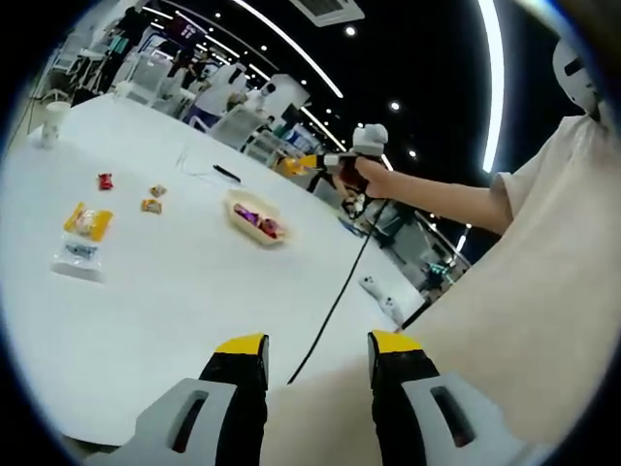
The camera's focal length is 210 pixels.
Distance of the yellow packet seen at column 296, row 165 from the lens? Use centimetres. 45.3
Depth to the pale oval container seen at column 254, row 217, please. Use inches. 20.3
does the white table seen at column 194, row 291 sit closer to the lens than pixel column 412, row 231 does Yep
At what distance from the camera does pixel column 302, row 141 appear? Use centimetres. 493.3
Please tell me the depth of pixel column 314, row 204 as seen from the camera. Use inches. 56.0
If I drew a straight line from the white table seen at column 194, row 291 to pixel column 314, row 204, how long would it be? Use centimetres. 122.7
